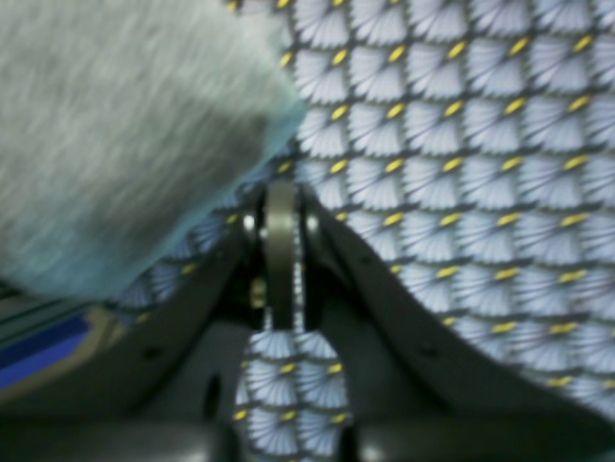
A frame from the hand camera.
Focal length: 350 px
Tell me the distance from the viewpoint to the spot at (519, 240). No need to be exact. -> 18 centimetres
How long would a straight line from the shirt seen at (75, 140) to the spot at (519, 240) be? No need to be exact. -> 20 centimetres
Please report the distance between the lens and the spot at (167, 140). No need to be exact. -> 12 centimetres
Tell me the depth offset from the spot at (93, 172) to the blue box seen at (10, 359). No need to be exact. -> 16 centimetres
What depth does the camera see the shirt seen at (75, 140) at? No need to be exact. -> 12 centimetres
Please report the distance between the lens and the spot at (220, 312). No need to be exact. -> 7 centimetres
